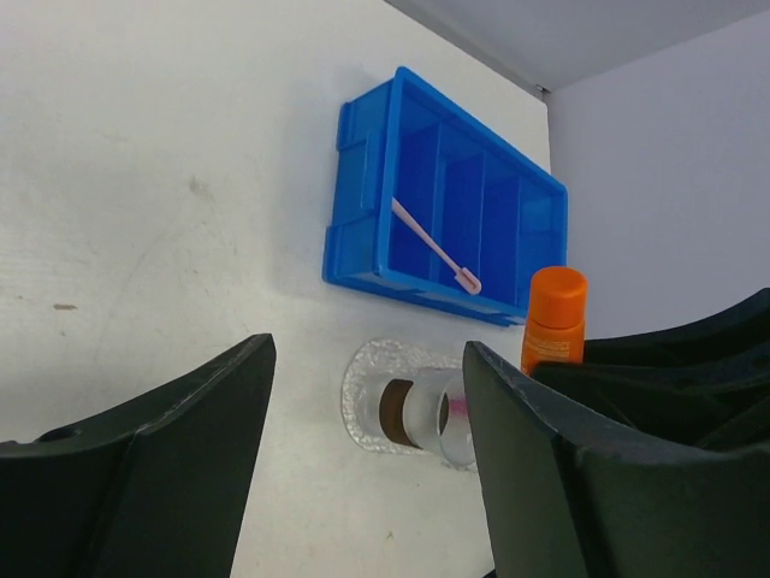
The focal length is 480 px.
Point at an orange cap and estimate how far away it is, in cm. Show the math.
Location: (560, 288)
Edge pixels: (555, 328), (561, 266)
Size in pixels = sqrt((561 - 555)^2 + (328 - 266)^2) = 62 px
Physical size: about 3.4 cm
Distance = focal length * physical size / size in pixels = 480 * 3.4 / 62 = 26.3 cm
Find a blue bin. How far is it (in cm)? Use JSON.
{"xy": [410, 147], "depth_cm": 52.2}
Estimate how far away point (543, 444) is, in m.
0.07
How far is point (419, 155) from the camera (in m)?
0.51
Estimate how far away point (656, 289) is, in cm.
73.2
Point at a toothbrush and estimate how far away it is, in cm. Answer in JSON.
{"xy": [469, 282], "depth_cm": 46.6}
